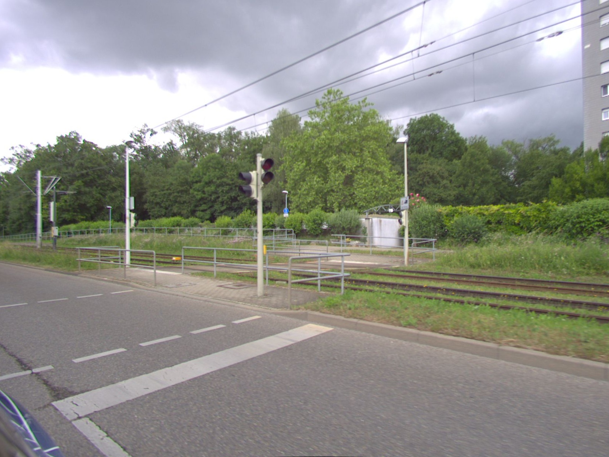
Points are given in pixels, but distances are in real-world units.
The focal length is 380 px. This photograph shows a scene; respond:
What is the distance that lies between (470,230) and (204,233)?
26.7 m

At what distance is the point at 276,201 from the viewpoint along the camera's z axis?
5648 centimetres

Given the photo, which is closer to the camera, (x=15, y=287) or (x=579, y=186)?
(x=15, y=287)

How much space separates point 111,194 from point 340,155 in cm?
4522

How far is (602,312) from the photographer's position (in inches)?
278

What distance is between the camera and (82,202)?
65.8 m

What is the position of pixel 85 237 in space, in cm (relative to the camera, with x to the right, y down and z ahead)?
(-3079, 124, 5485)

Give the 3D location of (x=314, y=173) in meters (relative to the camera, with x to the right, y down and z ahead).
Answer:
(1.49, -7.31, 52.25)

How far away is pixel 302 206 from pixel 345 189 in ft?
19.0

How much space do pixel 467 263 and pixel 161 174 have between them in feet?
252

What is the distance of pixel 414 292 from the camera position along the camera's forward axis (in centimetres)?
992

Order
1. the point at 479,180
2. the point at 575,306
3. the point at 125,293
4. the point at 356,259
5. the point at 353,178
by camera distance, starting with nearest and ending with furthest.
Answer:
the point at 575,306
the point at 125,293
the point at 356,259
the point at 353,178
the point at 479,180

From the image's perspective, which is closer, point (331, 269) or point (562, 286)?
point (562, 286)

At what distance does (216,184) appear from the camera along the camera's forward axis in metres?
69.9

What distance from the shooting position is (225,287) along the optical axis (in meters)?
10.7

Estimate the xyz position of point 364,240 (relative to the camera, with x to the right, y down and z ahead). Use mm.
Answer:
(4293, 867, 27170)

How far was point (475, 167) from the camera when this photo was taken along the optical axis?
64.1m

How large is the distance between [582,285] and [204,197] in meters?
65.1

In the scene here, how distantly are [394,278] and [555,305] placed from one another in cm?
545

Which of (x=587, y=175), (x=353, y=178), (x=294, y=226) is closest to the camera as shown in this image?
(x=294, y=226)

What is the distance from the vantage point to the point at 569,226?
1667 cm

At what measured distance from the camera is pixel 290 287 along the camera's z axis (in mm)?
9948

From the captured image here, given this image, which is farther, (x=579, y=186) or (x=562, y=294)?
(x=579, y=186)
